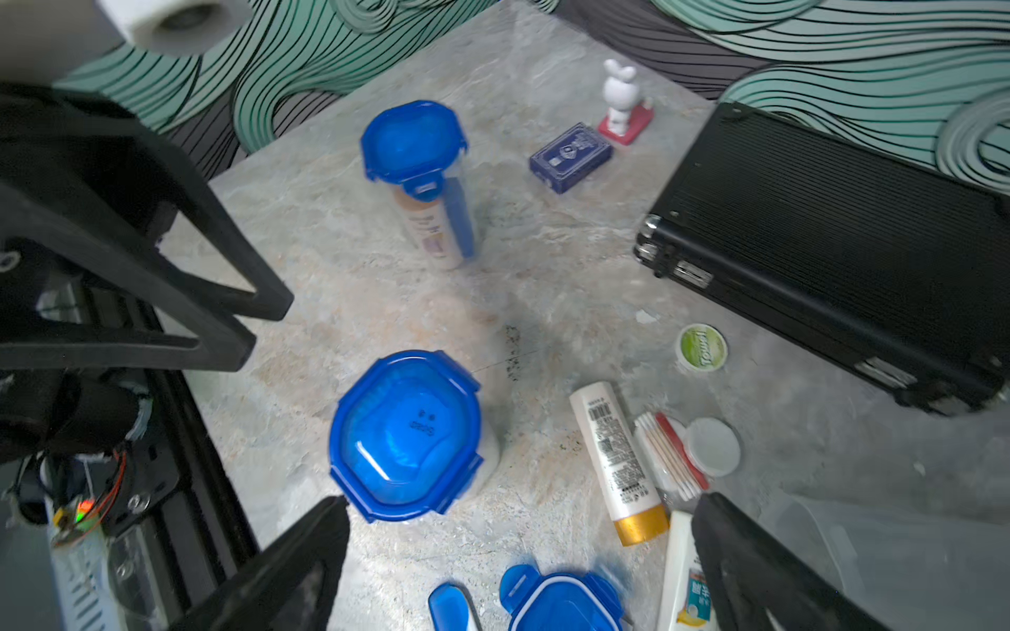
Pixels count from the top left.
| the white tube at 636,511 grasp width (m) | 0.038 |
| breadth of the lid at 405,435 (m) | 0.086 |
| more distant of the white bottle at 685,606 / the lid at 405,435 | white bottle |
